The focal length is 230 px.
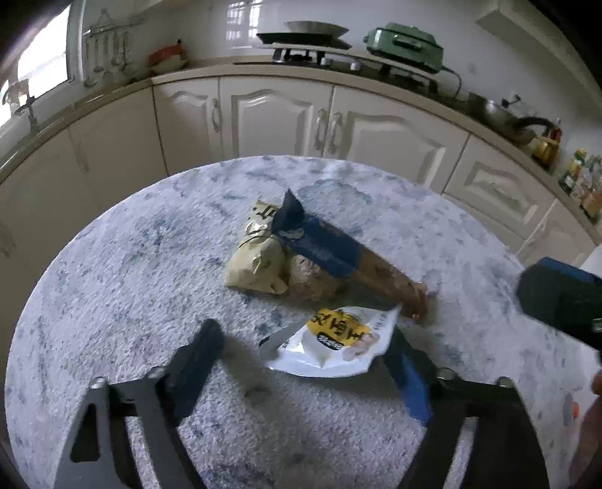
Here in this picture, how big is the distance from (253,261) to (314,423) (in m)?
0.081

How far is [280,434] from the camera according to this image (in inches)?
3.26

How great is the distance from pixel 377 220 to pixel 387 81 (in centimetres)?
57.7

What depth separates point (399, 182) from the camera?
227 mm

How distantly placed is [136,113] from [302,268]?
1086 mm

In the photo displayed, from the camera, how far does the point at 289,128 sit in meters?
0.633

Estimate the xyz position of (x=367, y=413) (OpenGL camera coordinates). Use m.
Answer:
(0.030, -0.070, -0.091)

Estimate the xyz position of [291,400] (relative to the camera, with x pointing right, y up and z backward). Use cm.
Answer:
(-0.4, -6.1, -9.4)

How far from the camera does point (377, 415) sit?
9.1 cm

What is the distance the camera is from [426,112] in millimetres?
456

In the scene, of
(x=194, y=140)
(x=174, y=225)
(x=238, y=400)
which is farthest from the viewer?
(x=194, y=140)

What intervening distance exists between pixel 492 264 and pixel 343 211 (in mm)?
148

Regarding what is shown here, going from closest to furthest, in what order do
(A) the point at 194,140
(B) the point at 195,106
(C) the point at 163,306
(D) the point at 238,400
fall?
(D) the point at 238,400, (C) the point at 163,306, (B) the point at 195,106, (A) the point at 194,140

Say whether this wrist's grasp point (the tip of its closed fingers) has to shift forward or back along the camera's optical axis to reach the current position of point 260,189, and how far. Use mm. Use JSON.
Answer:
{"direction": "forward", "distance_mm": 58}

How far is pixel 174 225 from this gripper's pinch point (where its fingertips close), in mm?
110

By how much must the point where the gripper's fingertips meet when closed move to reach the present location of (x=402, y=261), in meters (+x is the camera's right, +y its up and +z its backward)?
(0.070, 0.035, -0.025)

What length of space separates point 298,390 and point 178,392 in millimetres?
55

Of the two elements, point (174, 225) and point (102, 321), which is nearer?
point (102, 321)

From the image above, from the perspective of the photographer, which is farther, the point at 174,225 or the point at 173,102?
the point at 173,102

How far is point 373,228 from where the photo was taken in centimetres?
17.3

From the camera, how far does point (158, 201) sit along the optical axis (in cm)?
16.8

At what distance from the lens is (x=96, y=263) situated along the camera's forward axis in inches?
4.85

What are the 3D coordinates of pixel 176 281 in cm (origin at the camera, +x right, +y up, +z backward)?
(-7.2, -1.2, -12.5)

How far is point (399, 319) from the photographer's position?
0.409ft

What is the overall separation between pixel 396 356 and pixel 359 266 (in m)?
0.041

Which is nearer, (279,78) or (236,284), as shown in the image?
(236,284)

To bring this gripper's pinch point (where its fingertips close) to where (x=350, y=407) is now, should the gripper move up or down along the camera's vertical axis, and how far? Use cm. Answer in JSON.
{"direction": "down", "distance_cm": 3.2}
